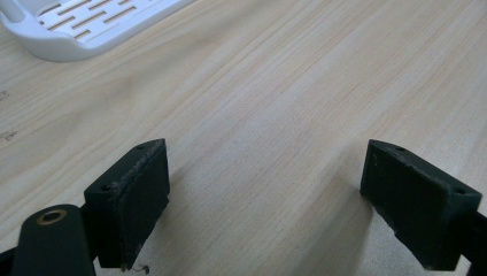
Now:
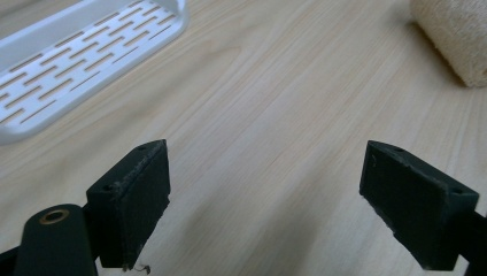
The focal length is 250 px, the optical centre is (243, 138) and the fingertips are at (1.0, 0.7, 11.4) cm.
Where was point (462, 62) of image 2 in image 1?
out of view
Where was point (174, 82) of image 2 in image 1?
[239, 14]
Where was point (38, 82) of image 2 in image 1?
[102, 8]
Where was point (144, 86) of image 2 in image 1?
[208, 17]
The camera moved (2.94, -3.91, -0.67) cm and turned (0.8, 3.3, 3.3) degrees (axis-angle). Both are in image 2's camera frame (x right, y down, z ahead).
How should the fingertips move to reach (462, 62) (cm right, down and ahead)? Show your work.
Match in image 1: out of view, so can't triangulate
Depth by eye ≈ 16.2 cm
Right of the camera = (x - centre x) × depth / focal length = (462 - 243) × 16.2 / 250 = 14.2 cm
Down from the camera = (y - centre y) × depth / focal length = (62 - 138) × 16.2 / 250 = -4.9 cm
Offset = (right, down, depth) - fingertips = (14.2, -4.9, 16.2) - (1.0, 0.7, 11.4) = (13.2, -5.6, 4.8) cm
Between the fingers? no
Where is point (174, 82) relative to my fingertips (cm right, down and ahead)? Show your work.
Match in image 1: (239, 14)
Lens distortion: small
With the camera's turn undone = (239, 14) rotated by (-0.8, -3.3, -3.3) degrees = (218, 19)
Parallax in y = 19 - 82 = -63 px
Pixels from centre = 19 - 138 = -119 px
Depth = (focal length × move down - pixels from centre × move ahead) / parallax = (250 × (-3.91) - (-119) × (-0.67)) / (-63) = (-977.5 - 79.73) / (-63) = -1057.23 / (-63) = 16.8 cm
Right of the camera = (x - centre x) × depth / focal length = (174 - 243) × 16.8 / 250 = -4.6 cm
Down from the camera = (y - centre y) × depth / focal length = (82 - 138) × 16.8 / 250 = -3.8 cm
Offset = (right, down, depth) - fingertips = (-4.6, -3.8, 16.8) - (1.0, 0.7, 11.4) = (-5.6, -4.5, 5.4) cm
Between the fingers? no
